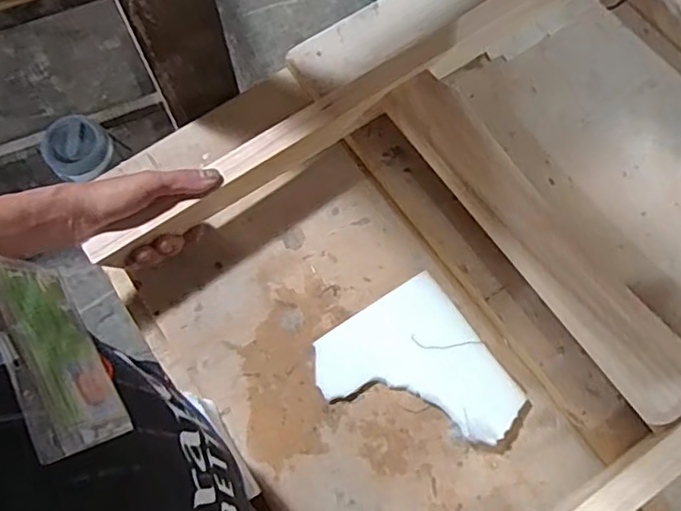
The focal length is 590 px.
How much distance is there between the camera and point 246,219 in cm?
71.3

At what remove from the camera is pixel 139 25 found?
0.627m

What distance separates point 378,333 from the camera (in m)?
0.654

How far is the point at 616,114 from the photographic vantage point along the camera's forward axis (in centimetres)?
71.9

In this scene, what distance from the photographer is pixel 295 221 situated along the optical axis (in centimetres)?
71.2

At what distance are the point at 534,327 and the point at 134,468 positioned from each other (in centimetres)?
44.7

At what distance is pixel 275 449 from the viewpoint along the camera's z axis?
0.625 m

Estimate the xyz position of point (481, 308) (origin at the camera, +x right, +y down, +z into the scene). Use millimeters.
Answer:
(155, 58, 654)

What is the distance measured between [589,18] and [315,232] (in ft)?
1.484

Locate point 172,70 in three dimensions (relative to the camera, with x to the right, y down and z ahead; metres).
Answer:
(-0.197, -0.218, 0.699)

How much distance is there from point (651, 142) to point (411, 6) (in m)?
0.345

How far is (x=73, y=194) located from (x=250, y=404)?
27.9 centimetres

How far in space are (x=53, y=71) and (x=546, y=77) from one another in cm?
165.7

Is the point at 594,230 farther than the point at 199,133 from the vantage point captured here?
No

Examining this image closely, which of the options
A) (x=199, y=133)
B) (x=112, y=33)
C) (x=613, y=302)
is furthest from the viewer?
(x=112, y=33)

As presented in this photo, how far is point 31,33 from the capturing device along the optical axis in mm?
1809

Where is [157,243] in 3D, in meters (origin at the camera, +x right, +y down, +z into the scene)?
(-0.189, -0.012, 0.613)

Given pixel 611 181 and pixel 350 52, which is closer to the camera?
pixel 611 181

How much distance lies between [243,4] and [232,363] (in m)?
1.595

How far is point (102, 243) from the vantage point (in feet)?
1.931

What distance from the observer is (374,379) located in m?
0.639

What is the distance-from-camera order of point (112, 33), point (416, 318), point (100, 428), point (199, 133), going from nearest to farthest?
point (100, 428) < point (416, 318) < point (199, 133) < point (112, 33)

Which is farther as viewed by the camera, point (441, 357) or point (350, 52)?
point (350, 52)
